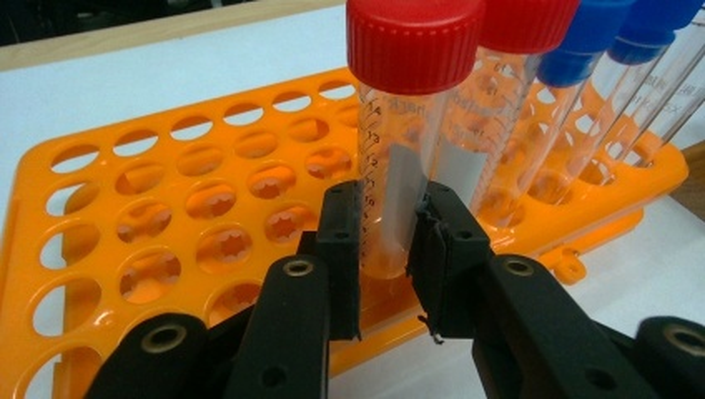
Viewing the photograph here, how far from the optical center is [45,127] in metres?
0.23

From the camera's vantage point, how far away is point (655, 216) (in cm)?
18.4

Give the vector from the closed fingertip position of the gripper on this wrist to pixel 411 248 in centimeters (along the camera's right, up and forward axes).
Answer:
(0.5, -0.4, -2.5)

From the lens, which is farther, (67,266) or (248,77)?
(248,77)

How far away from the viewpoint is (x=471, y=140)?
72 mm

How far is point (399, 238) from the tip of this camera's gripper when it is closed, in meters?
0.03

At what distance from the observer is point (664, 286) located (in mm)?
159

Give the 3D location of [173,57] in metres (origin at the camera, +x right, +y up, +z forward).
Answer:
(-0.142, 0.113, 0.284)

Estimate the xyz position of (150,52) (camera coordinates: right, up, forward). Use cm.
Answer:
(-16.3, 12.0, 28.9)

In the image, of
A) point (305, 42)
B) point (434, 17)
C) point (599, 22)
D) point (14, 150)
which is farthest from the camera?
point (305, 42)

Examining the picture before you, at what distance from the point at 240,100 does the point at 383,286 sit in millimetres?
116

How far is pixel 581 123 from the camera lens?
10.5 cm

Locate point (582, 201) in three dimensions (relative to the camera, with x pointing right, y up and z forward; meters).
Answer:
(0.082, -0.001, 0.128)

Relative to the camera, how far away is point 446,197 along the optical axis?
8.3 cm

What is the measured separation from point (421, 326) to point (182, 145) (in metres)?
0.12

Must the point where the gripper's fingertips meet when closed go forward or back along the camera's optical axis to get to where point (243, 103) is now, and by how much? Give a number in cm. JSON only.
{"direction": "forward", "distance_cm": 5.2}

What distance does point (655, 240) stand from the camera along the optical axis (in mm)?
175

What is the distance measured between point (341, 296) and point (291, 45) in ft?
0.88

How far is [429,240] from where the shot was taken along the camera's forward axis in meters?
0.08

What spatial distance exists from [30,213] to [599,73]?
0.18 meters

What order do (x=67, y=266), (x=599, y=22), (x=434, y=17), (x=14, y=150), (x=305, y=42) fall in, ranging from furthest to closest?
(x=305, y=42), (x=14, y=150), (x=67, y=266), (x=599, y=22), (x=434, y=17)

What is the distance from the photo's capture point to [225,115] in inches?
6.43

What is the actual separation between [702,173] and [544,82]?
0.576 ft

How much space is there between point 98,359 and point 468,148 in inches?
4.43

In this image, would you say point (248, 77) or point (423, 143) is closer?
point (423, 143)

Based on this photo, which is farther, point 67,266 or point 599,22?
point 67,266

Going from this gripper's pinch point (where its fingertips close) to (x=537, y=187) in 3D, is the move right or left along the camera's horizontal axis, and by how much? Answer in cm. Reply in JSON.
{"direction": "right", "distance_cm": 5.6}
